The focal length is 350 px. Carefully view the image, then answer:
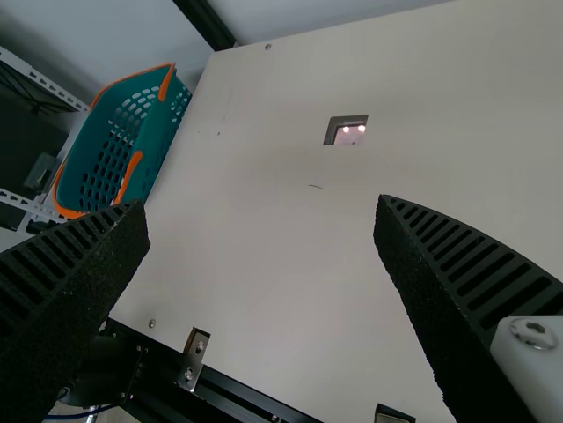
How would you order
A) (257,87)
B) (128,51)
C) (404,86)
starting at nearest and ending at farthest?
(404,86) → (257,87) → (128,51)

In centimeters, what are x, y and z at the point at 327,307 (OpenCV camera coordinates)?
(5.7, 12.0, 43.0)

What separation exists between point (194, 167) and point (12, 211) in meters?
0.917

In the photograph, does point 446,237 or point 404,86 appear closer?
point 446,237

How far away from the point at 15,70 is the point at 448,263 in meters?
1.369

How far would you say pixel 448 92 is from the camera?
45.8cm

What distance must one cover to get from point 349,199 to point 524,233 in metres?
0.202

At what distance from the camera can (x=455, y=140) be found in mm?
428

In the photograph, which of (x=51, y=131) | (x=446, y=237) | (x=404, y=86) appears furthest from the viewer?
(x=51, y=131)

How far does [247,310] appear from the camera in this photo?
1.589 feet

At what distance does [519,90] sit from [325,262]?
316mm

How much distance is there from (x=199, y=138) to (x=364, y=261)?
16.99 inches

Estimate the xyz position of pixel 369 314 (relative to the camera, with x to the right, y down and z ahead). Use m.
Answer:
(0.102, 0.120, 0.402)

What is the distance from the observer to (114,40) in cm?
96.7

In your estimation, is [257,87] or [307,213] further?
[257,87]

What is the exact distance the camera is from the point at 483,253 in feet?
0.263

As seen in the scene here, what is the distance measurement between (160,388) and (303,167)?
0.400 m

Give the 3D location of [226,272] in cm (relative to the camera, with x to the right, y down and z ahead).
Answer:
(-8.5, 9.4, 52.9)

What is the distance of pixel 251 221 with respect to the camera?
1.783 ft

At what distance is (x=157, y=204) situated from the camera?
2.237 ft

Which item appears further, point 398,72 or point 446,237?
point 398,72

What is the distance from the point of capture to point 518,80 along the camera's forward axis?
417 mm

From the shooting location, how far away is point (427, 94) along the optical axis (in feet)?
1.550
